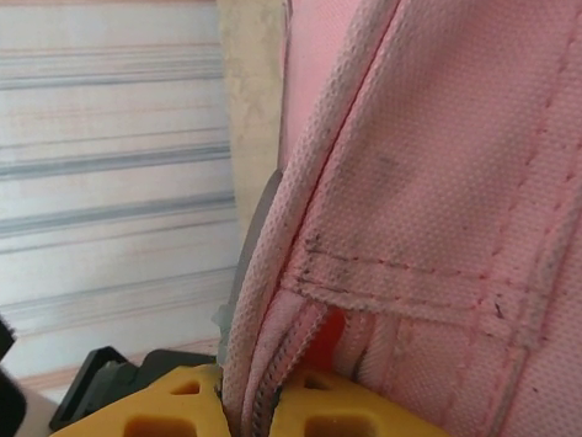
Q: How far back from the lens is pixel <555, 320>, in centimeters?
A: It's about 8.4 cm away.
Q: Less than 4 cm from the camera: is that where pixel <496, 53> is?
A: no
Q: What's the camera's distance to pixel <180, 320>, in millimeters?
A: It's roughly 721 mm from the lens.
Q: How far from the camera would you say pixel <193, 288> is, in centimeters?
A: It's roughly 72.1 cm from the lens.
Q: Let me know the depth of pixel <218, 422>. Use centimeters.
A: Estimated at 6.9 cm.
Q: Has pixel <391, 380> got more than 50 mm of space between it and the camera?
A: yes
